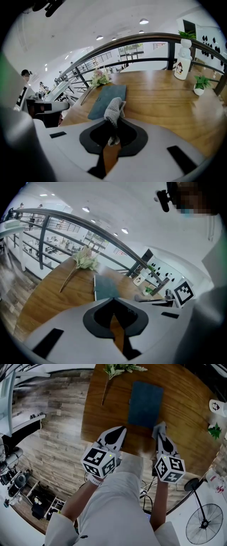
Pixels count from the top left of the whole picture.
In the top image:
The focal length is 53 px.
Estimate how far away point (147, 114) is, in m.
0.158
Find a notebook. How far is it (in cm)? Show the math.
Location: (108, 99)
Edge pixels: (90, 111), (125, 85)
Size in the image = sqrt((125 - 90)^2 + (111 - 85)^2) = 44 px
Actual size: about 21.2 cm
Distance from the camera = focal length * actual size / size in the image = 53 * 21.2 / 44 = 25.5 cm
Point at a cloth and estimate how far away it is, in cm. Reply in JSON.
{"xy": [114, 108], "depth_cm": 10.3}
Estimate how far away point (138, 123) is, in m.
0.071
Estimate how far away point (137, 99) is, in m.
0.216
